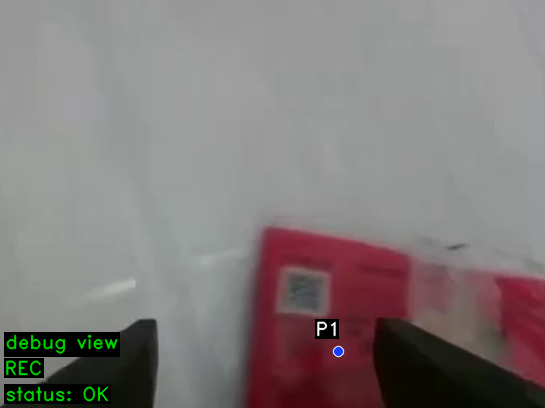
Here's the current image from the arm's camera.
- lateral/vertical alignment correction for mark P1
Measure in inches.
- 0.8 in to the right, 0.4 in down
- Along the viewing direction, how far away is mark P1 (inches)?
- approximately 4.8 in
